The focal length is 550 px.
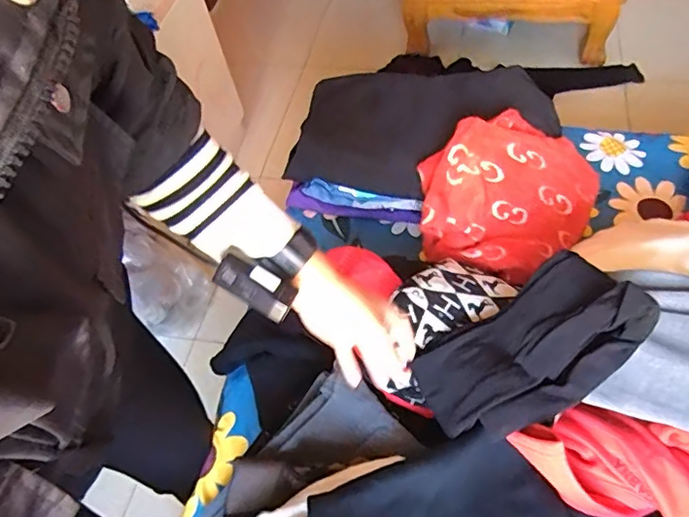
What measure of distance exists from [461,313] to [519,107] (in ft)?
1.49

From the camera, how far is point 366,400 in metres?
0.69

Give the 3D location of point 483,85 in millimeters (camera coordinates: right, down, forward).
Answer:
(271, -338, 1051)

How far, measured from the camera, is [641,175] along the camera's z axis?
3.436ft

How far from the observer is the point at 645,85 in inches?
74.55

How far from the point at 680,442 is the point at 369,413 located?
1.171ft

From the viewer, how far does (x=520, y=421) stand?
62.5cm

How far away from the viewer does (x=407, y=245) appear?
1021 mm

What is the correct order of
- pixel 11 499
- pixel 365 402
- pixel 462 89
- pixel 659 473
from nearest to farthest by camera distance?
pixel 11 499
pixel 659 473
pixel 365 402
pixel 462 89

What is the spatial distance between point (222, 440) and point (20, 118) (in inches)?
29.47

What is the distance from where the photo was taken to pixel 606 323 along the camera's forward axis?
60.1 cm

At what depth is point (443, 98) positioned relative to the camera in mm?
994

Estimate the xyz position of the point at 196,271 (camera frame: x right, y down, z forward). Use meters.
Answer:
(-0.391, 0.035, 1.496)

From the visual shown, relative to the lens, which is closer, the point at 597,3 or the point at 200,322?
the point at 200,322

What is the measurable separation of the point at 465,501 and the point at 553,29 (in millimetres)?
1858

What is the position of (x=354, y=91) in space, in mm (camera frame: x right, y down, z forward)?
(19, -321, 1058)

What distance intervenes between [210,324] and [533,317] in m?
1.08

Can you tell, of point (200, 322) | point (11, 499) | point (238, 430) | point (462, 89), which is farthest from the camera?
point (200, 322)

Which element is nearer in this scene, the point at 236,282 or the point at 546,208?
the point at 236,282

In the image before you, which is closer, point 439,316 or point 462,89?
point 439,316

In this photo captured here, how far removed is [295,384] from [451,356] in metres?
0.26

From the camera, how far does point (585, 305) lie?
623 millimetres

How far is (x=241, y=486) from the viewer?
72.1 centimetres
